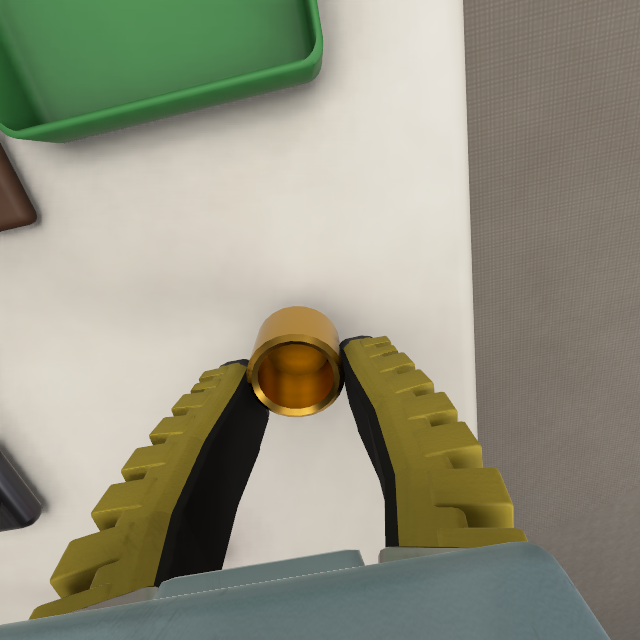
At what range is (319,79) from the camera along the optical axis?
15.2 centimetres

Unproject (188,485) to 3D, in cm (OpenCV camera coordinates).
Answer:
(-3.1, 3.9, 8.2)

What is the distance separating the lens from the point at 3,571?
0.929ft

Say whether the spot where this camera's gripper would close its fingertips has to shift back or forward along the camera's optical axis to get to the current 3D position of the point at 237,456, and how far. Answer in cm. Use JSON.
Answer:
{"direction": "back", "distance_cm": 2.9}

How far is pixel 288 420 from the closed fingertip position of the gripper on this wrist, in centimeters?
9.8

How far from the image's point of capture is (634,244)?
938 mm

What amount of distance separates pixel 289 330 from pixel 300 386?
34 millimetres

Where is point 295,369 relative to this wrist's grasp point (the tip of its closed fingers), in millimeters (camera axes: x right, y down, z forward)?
(-4, -5, 14)

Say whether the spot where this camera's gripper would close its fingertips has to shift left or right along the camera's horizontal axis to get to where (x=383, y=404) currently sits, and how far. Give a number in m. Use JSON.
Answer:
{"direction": "right", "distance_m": 0.024}

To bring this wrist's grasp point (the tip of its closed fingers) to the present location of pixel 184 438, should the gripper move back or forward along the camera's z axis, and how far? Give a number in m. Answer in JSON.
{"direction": "back", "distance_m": 0.042}

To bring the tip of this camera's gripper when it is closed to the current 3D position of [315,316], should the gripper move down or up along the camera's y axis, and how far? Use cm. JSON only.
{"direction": "up", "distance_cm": 2.8}

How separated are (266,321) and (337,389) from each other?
40 mm

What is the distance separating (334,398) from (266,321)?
4.1cm

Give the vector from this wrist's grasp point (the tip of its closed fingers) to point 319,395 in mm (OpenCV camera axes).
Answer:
(7, 3, -3)

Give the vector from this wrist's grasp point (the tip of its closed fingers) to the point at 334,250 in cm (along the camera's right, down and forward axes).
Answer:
(1.5, -6.3, 4.4)

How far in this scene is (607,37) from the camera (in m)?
0.756

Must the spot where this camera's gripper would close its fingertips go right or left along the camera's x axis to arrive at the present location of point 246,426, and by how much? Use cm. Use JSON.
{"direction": "left", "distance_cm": 1.8}

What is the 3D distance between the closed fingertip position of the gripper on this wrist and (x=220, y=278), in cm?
8.4

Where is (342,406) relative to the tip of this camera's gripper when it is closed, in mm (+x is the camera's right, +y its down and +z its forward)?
(21, 29, 84)

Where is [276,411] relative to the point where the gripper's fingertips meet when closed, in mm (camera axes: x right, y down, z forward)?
(-9, 8, -7)
